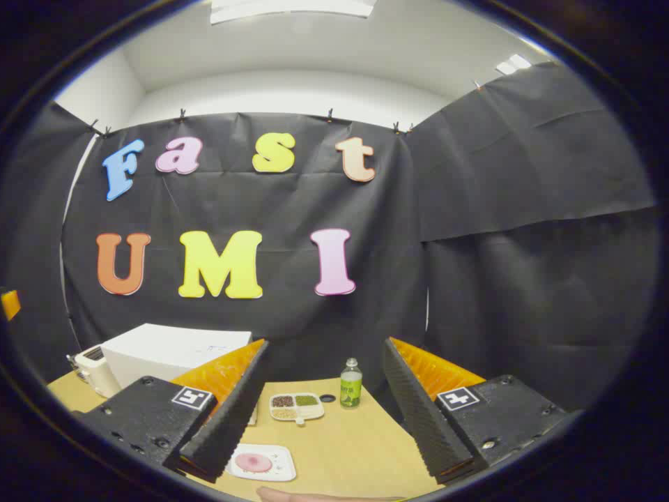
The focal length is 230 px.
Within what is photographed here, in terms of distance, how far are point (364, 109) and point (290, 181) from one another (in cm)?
79.5

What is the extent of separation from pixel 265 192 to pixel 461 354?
45.26 inches

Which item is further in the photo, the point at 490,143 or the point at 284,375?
the point at 284,375

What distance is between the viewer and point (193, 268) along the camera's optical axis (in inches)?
29.48

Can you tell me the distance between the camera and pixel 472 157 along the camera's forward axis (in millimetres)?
708

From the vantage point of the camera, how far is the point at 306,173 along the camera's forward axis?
0.943m

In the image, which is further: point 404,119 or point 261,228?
point 404,119

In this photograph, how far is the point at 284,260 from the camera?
34.30 inches

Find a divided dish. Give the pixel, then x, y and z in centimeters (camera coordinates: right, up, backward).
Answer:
[296, 406], at (-10.6, -54.3, -52.0)

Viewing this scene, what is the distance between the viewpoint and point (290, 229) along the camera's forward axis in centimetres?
89.3

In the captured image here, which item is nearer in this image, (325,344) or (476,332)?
(476,332)

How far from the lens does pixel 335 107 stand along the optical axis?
1.064 metres

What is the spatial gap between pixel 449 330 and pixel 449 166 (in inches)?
31.88

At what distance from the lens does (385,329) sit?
0.951m

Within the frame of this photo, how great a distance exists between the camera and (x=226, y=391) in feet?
0.243

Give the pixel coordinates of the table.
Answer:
(353, 446)

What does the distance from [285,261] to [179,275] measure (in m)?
0.445

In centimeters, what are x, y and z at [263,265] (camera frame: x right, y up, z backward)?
(-28.0, -6.4, -84.4)

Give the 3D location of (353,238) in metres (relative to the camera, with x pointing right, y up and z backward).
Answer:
(0.082, 0.062, -0.947)
